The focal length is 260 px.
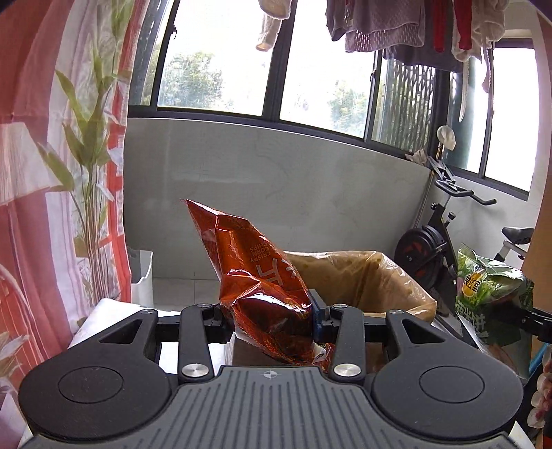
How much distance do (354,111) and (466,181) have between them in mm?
1002

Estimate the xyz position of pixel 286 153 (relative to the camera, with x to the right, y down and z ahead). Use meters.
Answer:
(0.092, -0.482, 1.498)

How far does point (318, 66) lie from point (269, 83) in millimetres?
373

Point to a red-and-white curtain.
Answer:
(27, 172)

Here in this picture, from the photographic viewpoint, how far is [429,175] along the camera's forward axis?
1792 millimetres

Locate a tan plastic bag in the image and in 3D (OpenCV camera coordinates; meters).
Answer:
[365, 279], at (0.191, 0.092, 0.494)

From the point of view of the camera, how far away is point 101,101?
464 mm

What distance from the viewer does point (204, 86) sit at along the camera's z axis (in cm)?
135.5

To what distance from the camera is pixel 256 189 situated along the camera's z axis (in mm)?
1533

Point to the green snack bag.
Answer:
(490, 293)

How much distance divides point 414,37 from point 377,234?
4.719 ft

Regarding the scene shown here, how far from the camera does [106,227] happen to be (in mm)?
619

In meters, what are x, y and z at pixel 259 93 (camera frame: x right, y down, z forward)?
(-0.070, -0.883, 1.458)

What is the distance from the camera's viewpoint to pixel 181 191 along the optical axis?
55.80 inches

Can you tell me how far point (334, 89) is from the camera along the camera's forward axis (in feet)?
5.09

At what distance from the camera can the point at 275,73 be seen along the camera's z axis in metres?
1.42

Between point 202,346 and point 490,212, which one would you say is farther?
point 490,212

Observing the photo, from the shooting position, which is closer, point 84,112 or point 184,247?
point 84,112

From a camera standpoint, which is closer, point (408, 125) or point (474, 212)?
point (474, 212)

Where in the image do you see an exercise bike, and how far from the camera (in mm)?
(441, 248), 1427 mm

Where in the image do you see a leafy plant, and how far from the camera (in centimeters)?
(86, 138), 44.8 centimeters

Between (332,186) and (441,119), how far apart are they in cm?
131.6
